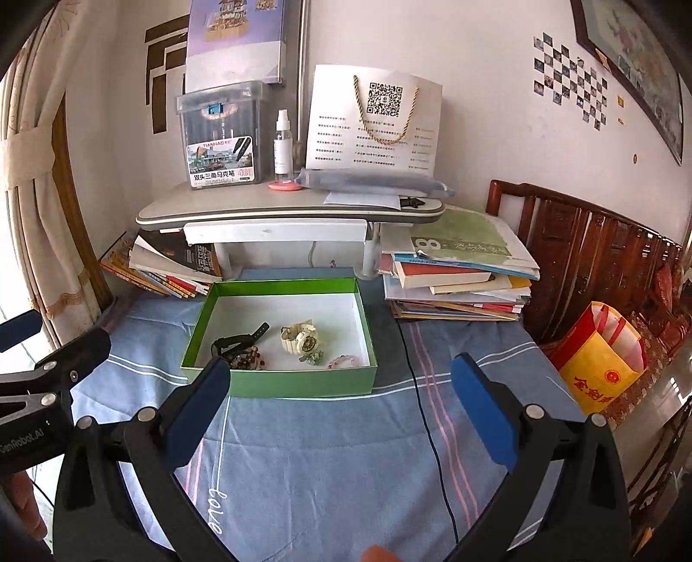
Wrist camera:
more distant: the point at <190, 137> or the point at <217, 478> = point at <190, 137>
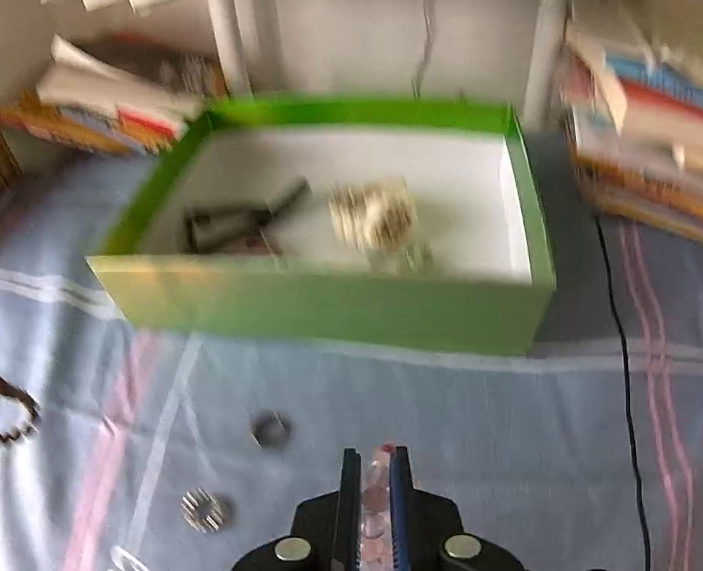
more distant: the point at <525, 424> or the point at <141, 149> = point at <141, 149>
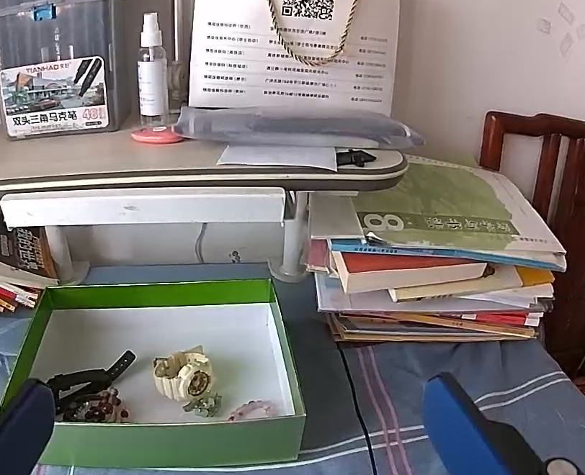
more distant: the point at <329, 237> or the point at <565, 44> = point at <565, 44>
